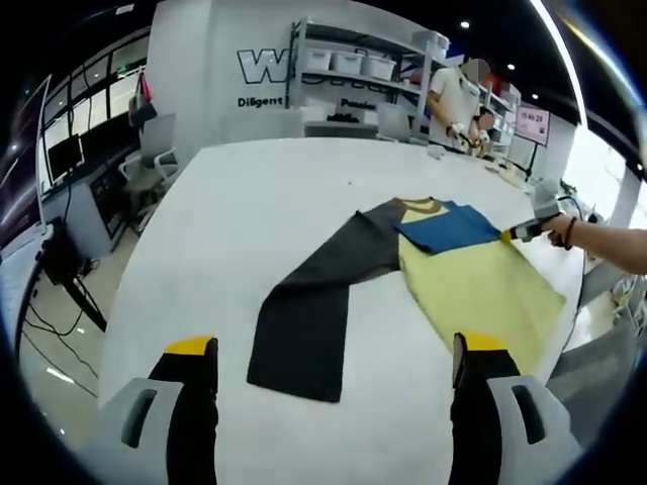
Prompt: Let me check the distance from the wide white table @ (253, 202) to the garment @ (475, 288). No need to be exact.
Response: Around 435 mm.

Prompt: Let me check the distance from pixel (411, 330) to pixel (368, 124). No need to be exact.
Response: Around 2326 mm.

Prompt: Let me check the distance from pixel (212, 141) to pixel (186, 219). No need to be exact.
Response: Around 2264 mm.

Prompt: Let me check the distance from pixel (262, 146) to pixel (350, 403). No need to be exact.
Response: Around 901 mm.

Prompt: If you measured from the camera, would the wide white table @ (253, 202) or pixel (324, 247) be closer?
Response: Closer: pixel (324, 247)

